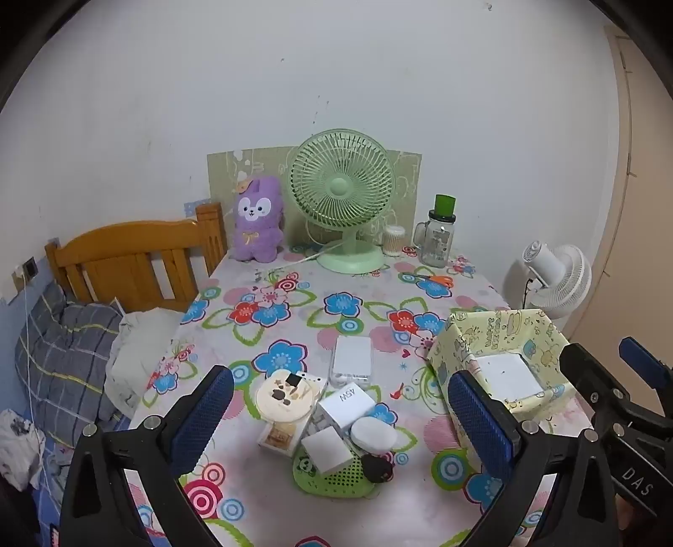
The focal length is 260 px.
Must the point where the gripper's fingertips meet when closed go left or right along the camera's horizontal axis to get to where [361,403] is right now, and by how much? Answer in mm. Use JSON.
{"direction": "right", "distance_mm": 27}

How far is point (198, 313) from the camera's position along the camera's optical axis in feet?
1.516

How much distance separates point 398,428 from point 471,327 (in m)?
0.171

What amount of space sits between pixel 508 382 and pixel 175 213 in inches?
35.94

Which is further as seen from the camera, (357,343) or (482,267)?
(482,267)

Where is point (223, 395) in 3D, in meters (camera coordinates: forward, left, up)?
(0.096, 0.049, -0.043)

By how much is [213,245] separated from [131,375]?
426 mm

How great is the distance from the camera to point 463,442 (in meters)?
0.247

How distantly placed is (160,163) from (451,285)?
2.859 feet

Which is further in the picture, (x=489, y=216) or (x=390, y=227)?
(x=489, y=216)

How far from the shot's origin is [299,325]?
44.9 centimetres

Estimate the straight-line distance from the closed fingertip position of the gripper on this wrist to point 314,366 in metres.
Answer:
0.255

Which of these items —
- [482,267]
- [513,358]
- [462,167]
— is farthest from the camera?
[482,267]

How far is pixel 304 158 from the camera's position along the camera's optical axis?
0.446m

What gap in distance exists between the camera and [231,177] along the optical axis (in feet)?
2.026

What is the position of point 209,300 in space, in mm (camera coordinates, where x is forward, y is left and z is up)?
(498, 274, -13)

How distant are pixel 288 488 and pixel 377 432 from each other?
0.120 metres

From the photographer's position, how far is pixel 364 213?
0.501m

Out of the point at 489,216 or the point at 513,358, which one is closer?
the point at 513,358

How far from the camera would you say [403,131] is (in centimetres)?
58.3

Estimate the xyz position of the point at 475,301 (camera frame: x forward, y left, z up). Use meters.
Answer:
(0.523, -0.304, -0.017)

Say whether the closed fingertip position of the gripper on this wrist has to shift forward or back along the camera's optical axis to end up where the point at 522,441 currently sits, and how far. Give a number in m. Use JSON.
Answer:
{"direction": "back", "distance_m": 0.074}

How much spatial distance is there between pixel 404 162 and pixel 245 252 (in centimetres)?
49.4

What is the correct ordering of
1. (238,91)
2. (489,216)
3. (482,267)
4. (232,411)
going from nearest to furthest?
(232,411) → (238,91) → (489,216) → (482,267)

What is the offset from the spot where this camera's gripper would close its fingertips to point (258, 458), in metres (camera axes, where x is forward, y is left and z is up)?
(0.114, 0.093, -0.155)

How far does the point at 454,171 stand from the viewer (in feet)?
2.129

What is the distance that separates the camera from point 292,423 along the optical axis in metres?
0.267
